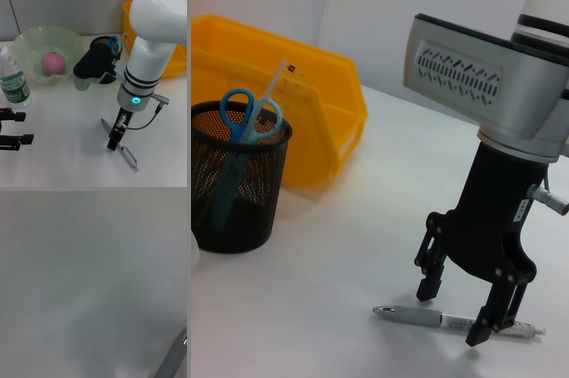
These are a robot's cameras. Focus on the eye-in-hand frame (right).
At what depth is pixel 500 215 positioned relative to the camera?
1.031 feet

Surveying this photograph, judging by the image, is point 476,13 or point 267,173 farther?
point 476,13

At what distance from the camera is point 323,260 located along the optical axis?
0.429m

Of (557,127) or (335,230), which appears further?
(335,230)

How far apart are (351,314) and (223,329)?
3.85 inches

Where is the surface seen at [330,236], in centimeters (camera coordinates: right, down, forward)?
(-4.8, 4.6, 46.3)

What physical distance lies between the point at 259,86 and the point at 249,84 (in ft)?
0.038

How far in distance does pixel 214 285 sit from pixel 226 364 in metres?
0.075

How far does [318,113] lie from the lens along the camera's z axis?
461 mm

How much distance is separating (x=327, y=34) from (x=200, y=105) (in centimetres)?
59.7

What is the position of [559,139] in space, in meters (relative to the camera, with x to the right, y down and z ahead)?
(0.107, -0.030, 0.292)

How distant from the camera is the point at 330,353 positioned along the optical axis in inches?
13.46

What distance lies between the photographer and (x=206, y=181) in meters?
0.373

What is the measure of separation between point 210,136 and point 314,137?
139 millimetres

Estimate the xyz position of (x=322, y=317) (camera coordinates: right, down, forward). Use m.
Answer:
(-0.045, 0.099, 0.369)

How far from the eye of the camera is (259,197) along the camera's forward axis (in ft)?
1.286

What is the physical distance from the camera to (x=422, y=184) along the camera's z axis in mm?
612

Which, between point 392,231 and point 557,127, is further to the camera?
point 392,231

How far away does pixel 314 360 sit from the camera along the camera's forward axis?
0.333 meters

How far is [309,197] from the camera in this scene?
514 millimetres

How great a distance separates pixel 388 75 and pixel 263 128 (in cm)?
58.1

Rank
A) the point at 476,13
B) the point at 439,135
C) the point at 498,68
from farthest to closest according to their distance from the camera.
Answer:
the point at 476,13 > the point at 439,135 > the point at 498,68

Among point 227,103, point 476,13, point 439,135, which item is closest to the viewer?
point 227,103
